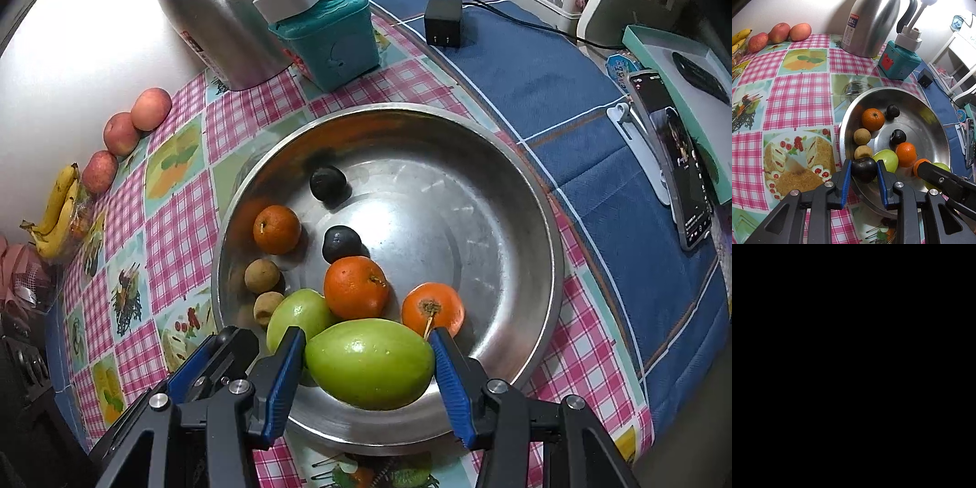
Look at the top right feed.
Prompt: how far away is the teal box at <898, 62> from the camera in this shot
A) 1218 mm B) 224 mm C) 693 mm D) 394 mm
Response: B

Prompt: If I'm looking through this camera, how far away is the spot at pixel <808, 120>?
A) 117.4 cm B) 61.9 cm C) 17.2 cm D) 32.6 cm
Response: C

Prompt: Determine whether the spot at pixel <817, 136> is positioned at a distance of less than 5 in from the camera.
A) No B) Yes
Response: A

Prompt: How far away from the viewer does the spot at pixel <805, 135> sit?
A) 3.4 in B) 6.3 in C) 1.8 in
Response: B

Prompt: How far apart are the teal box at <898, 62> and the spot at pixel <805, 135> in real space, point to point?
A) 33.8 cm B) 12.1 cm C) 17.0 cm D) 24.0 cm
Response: D

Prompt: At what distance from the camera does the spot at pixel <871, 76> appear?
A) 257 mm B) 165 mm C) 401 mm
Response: A

